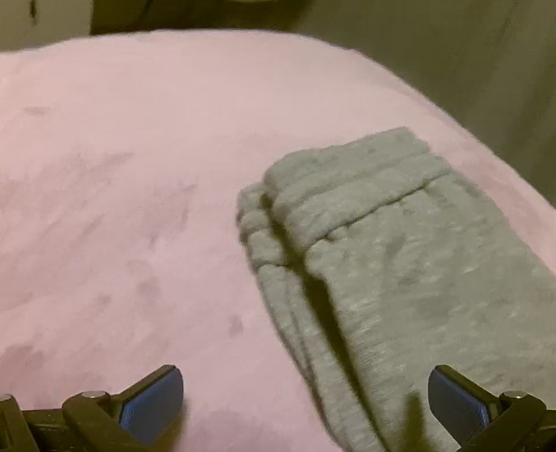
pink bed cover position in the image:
(99,208)
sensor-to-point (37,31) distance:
93.5 centimeters
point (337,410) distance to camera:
17.7 centimeters
